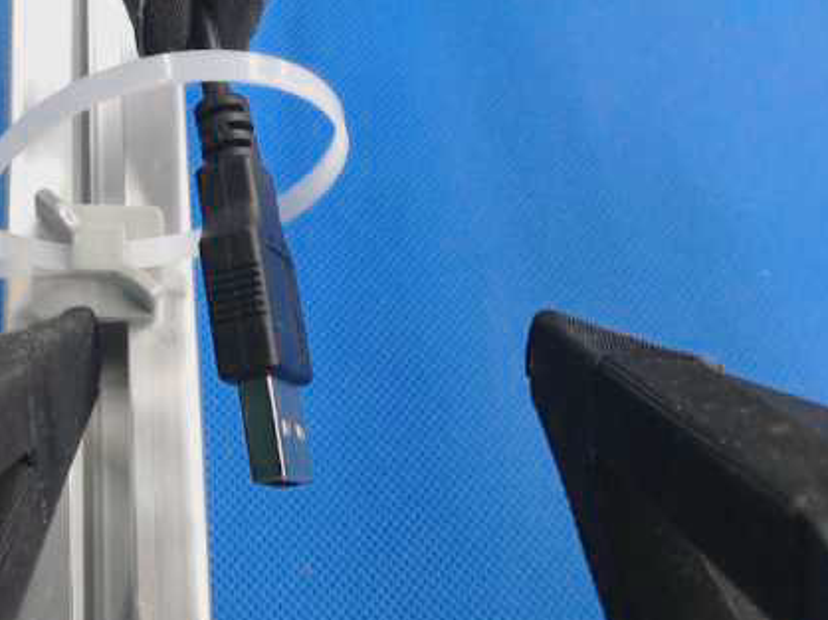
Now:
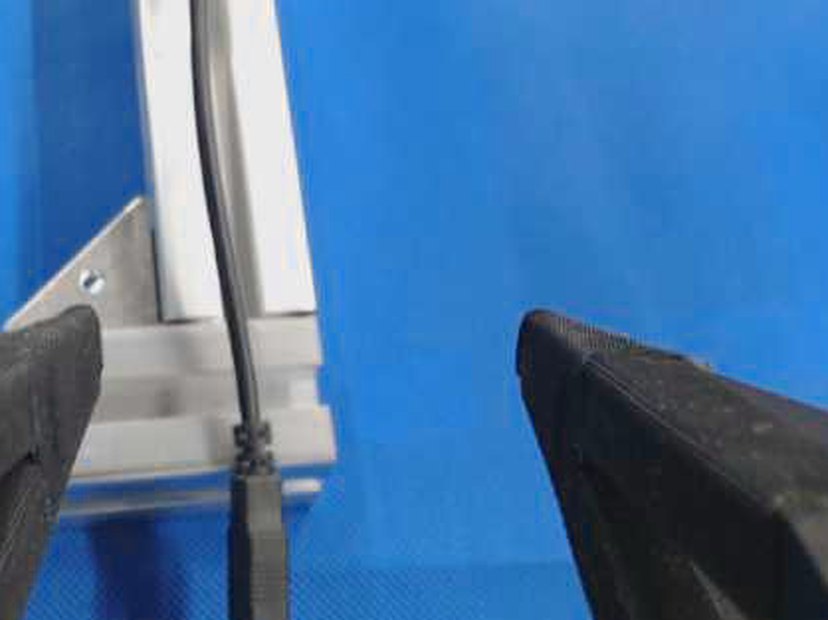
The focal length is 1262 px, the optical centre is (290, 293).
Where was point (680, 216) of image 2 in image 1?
out of view
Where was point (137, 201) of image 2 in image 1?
out of view
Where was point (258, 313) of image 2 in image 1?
out of view
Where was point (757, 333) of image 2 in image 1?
out of view
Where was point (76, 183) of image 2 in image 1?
out of view
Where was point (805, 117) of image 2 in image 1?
out of view
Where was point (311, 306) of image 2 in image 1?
out of view
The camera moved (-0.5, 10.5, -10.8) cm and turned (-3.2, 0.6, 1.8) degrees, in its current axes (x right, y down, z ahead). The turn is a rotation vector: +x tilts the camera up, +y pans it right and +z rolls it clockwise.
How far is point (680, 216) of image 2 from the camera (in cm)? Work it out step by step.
In image 1: out of view, so can't triangulate
Estimated depth ~ 28.1 cm
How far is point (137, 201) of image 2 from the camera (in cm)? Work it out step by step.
In image 1: out of view, so can't triangulate
Estimated depth ~ 23.7 cm
